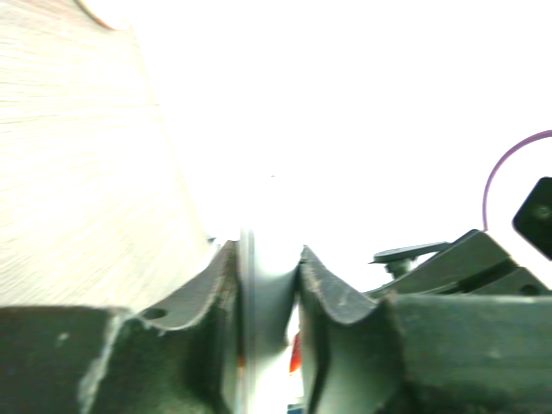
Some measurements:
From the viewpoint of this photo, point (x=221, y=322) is 3.1 inches away.
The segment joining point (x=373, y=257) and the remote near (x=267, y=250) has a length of 19.4 inches.
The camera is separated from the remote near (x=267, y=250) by 4.1 inches.
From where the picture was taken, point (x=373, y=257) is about 22.2 inches away.
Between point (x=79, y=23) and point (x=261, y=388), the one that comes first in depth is point (x=261, y=388).
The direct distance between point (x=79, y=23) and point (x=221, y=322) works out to 19.1 inches.
